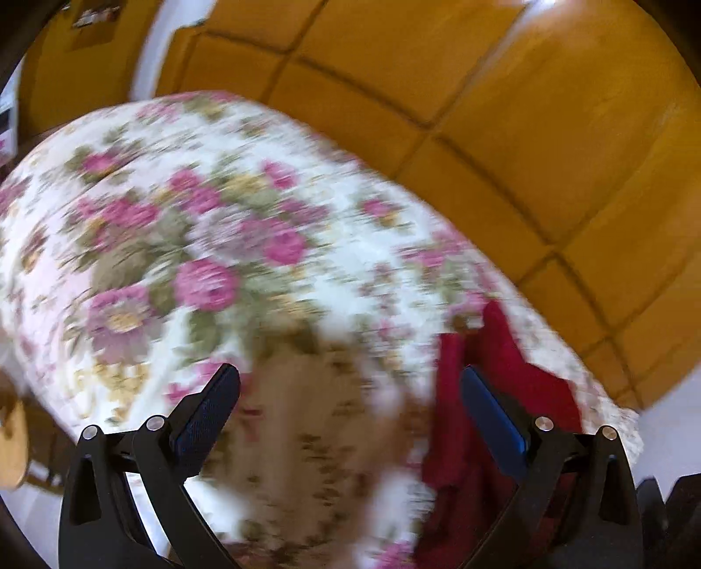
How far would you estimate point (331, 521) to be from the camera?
0.384 feet

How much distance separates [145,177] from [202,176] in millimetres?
66

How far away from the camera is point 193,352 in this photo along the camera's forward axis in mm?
139

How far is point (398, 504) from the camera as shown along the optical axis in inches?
5.54

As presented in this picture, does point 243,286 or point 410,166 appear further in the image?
point 410,166

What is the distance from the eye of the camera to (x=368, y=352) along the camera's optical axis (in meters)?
0.218

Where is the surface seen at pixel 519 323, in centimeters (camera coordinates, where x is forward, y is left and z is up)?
(43.4, -31.7, -5.8)

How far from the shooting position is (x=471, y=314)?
362mm

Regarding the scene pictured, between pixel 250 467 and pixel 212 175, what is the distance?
27.9 centimetres

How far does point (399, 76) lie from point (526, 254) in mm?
500

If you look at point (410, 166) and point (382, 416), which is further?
point (410, 166)

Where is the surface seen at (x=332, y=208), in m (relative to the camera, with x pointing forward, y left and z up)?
(0.331, 0.024, 0.105)

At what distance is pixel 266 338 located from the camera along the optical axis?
17.3 centimetres

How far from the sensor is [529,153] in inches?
16.79

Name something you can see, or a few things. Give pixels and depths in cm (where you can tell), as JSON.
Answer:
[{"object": "round wooden stool", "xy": [11, 442]}, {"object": "wooden panelled wardrobe", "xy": [482, 109], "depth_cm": 41.5}, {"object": "garment", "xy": [517, 367]}, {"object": "bedspread", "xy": [218, 244], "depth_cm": 20.4}]

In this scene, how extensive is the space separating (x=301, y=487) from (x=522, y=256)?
65.1 centimetres

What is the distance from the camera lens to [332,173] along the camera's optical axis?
1.317 ft

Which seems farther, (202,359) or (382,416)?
(382,416)
